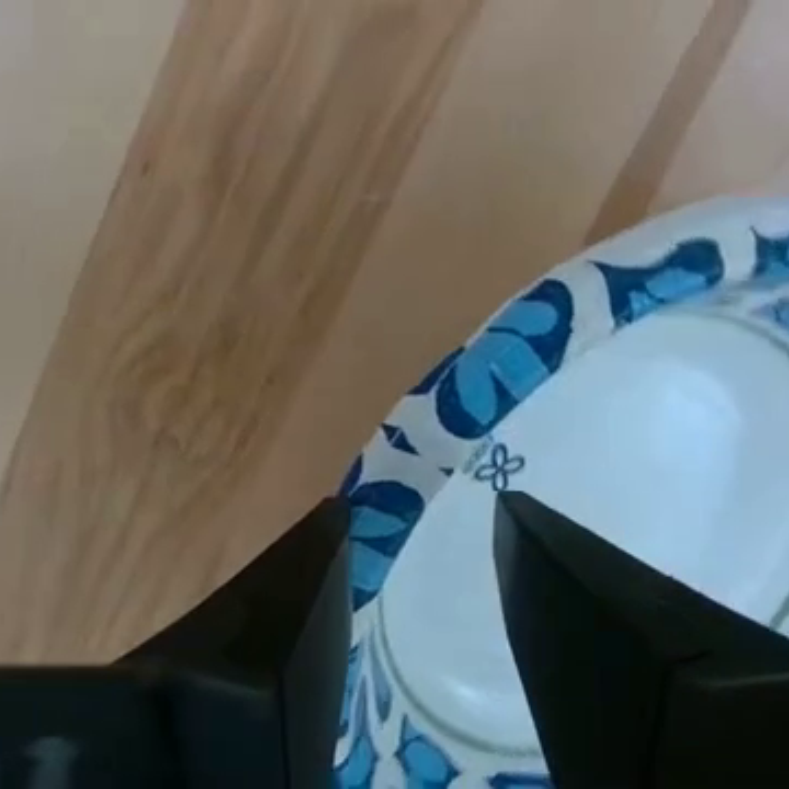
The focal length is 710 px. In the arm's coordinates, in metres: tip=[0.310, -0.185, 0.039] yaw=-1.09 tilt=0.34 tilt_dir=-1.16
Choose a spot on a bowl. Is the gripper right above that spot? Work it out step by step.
Bowl: pixel (755, 391)
Going straight down, the gripper lands at: (331, 419)
Offset right in the picture ≈ 0.095 m
Offset up in the picture ≈ 0.001 m
Picture right, in the arm's axes = (cos(yaw), sin(yaw)) = (cos(-1.09), sin(-1.09)) = (0.462, -0.887)
Picture up, in the arm's axes = (-sin(yaw), cos(yaw)) = (0.887, 0.462)
Move = offset right · picture right + offset up · picture up = 0.095 · (0.462, -0.887) + 0.001 · (0.887, 0.462) = (0.045, -0.084) m
New position = tip + move = (0.310, -0.185) + (0.045, -0.084) = (0.355, -0.269) m
Length of the move = √(0.045² + (-0.084)²) = 0.095 m
Lined up (within 0.02 m)? 0.095 ≥ 0.02, so no
